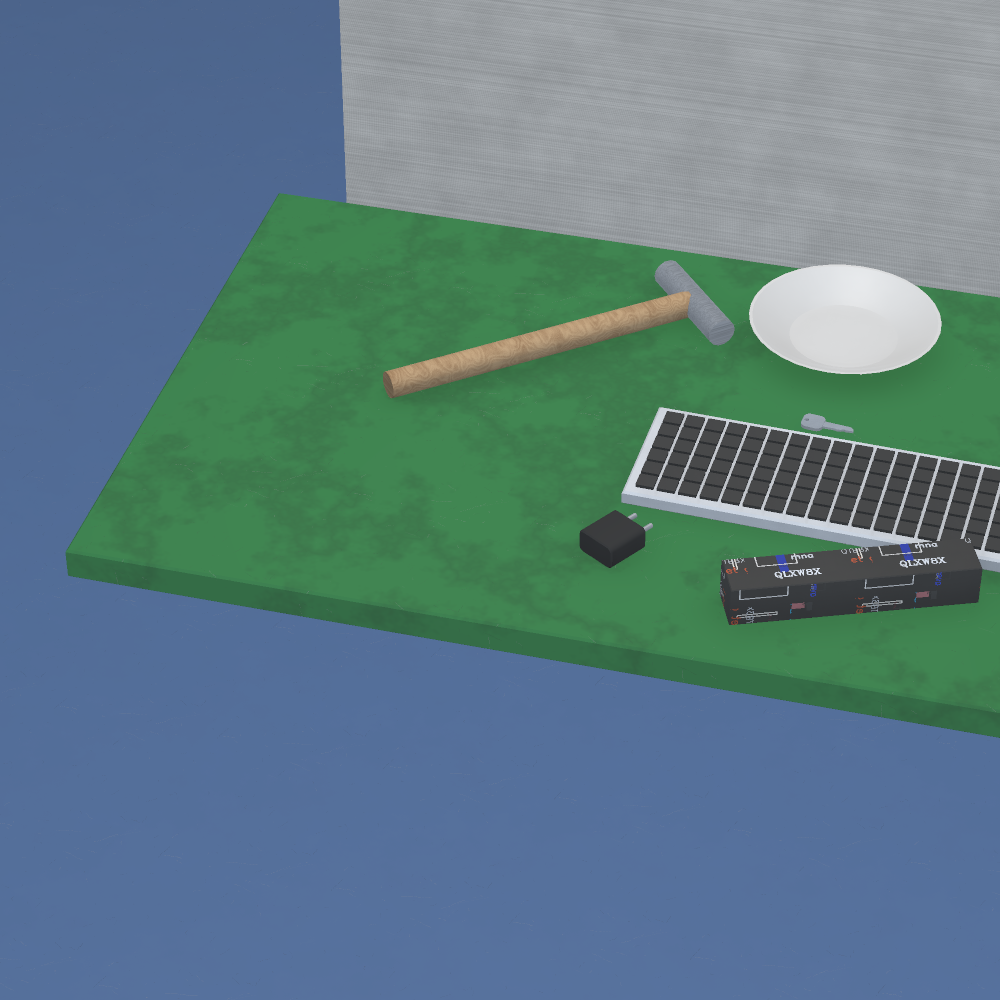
Judging by eye, the hammer at pixel (572, 335) is 2.81 m from the camera.
Measured in 3D, the distance from the hammer at pixel (572, 335) to the key at pixel (820, 423) is 0.25 m.
The distance from the camera to the key at pixel (820, 423) is 2.74 m.
The estimated depth of the plate at pixel (845, 319) from the camera is 2.86 m.
Looking through the camera, the box at pixel (850, 581) is about 2.51 m away.
The real-world distance between the box at pixel (850, 581) and the plate at pixel (845, 319) is approximately 0.42 m.
The surface at (949, 541) sits 2.55 m from the camera.
Between the surface at (51, 122) and the surface at (997, 159), the one that comes first in depth is the surface at (997, 159).
